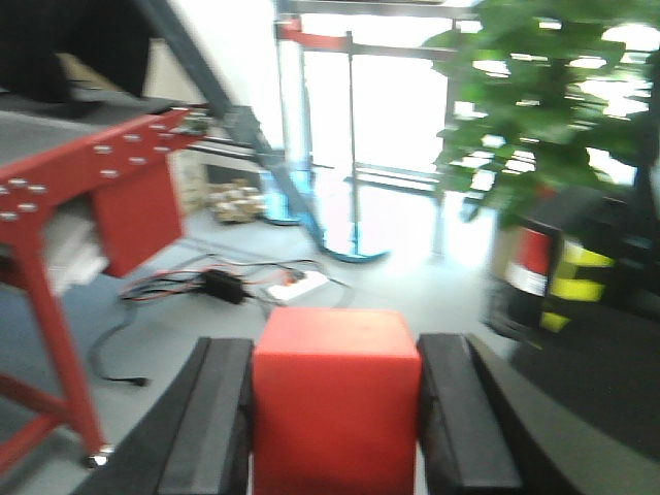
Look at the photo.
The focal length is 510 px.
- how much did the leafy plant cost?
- can't tell from the photo
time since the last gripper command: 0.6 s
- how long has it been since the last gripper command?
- it's been 0.6 s since the last gripper command.
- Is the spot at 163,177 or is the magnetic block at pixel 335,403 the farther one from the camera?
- The spot at 163,177, I'd say.
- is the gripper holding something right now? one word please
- yes
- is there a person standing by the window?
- no, nobody's there
